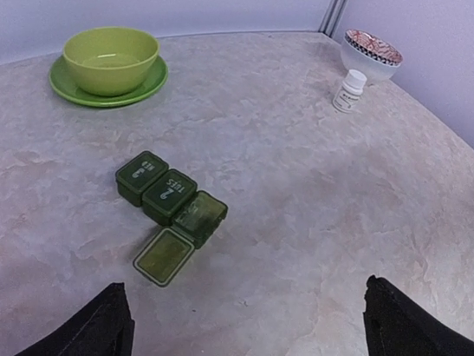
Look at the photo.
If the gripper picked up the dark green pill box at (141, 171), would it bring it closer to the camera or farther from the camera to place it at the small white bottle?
Farther.

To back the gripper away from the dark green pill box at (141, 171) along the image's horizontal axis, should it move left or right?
Right.

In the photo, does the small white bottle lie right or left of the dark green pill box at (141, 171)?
Right.

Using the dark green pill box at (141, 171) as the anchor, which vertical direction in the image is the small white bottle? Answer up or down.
Up.

